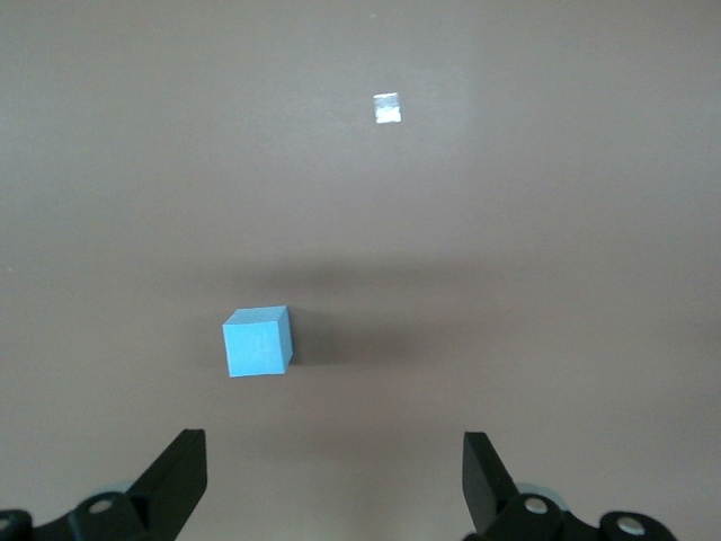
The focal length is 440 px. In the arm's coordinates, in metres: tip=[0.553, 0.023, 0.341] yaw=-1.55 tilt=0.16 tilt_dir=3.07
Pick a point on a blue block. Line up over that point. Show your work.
Blue block: pixel (256, 333)
Spot straight below the gripper: (359, 255)
Gap right in the picture ≈ -0.115 m
Gap up in the picture ≈ -0.077 m
Picture right, in the arm's axes = (cos(yaw), sin(yaw)) = (cos(-1.55), sin(-1.55)) = (0.021, -1.000)
Picture up, in the arm's axes = (-sin(yaw), cos(yaw)) = (1.000, 0.021)
Move = gap right × picture right + gap up × picture up = -0.115 × (0.021, -1.000) + (-0.077) × (1.000, 0.021) = (-0.079, 0.113) m
New position = tip + move = (0.553, 0.023) + (-0.079, 0.113) = (0.474, 0.136) m
Length of the move = √((-0.079)² + 0.113²) = 0.138 m
Lined up to begin with (within 0.02 m)? 0.138 ≥ 0.02, so no
